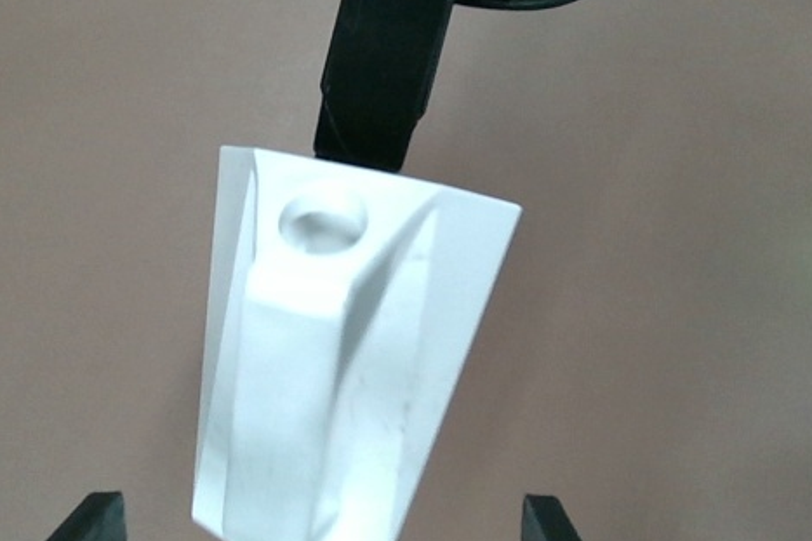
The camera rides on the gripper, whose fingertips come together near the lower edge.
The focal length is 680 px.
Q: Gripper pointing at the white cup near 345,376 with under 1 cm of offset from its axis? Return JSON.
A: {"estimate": false}
